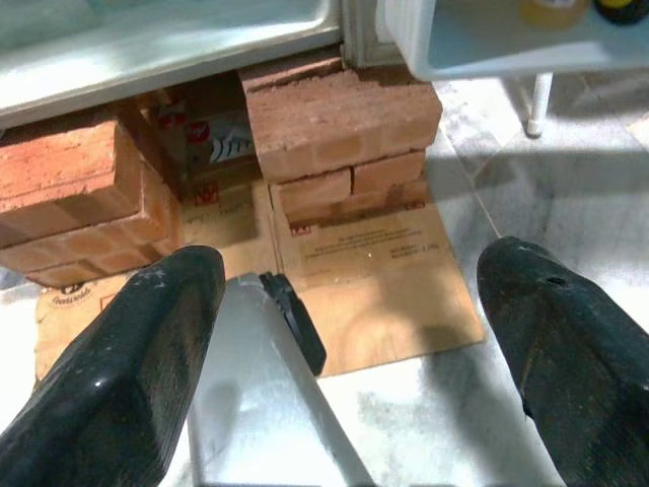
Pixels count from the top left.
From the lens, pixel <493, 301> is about 4 inches away.
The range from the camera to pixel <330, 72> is 18 inches.
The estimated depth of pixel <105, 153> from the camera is 17 inches.
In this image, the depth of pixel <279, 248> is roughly 23 inches.
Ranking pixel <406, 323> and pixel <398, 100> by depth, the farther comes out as pixel <406, 323>.
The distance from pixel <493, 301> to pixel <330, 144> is 14 inches.
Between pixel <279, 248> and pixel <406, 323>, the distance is 8 inches.
